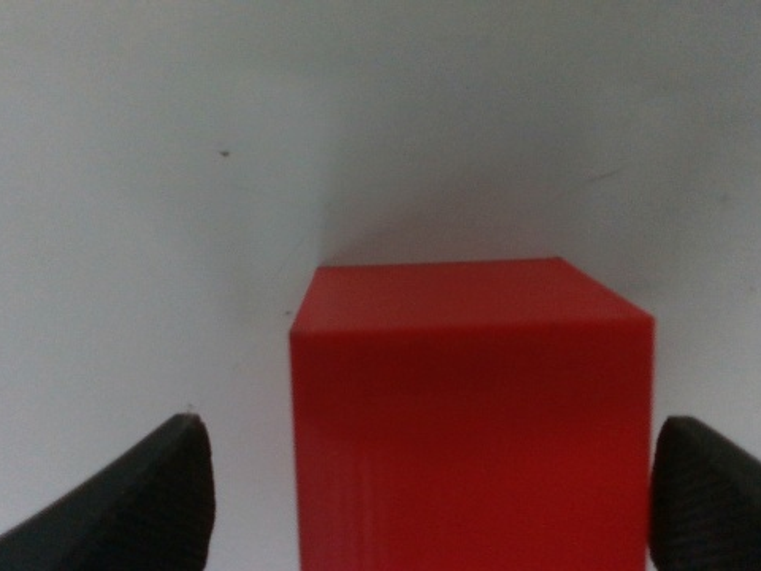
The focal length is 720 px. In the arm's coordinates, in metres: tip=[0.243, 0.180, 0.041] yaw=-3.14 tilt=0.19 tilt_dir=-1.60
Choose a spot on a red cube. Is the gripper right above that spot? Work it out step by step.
Red cube: pixel (473, 416)
Where the gripper would land: (430, 475)
Offset right in the picture ≈ 0.005 m
Offset up in the picture ≈ 0.016 m
Picture right, in the arm's axes = (cos(yaw), sin(yaw)) = (cos(-3.14), sin(-3.14)) = (-1.000, -0.002)
Picture up, in the arm's axes = (-sin(yaw), cos(yaw)) = (0.002, -1.000)
Move = offset right × picture right + offset up × picture up = 0.005 × (-1.000, -0.002) + 0.016 × (0.002, -1.000) = (-0.005, -0.016) m
Target = tip + move = (0.243, 0.180) + (-0.005, -0.016) = (0.238, 0.164) m
Distance to move = √((-0.005)² + (-0.016)²) = 0.017 m
Lined up (within 0.02 m)? 0.017 < 0.02, so yes
